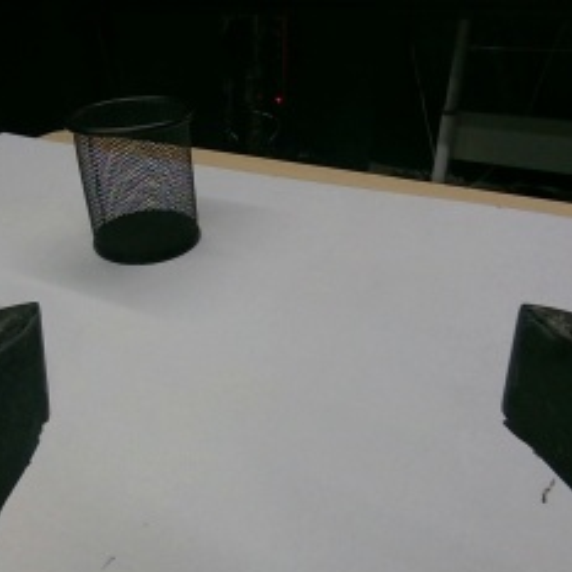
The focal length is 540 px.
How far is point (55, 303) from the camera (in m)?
0.348
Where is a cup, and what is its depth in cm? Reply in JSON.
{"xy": [131, 141], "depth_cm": 33.6}
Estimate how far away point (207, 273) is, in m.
0.370
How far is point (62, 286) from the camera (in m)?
0.368
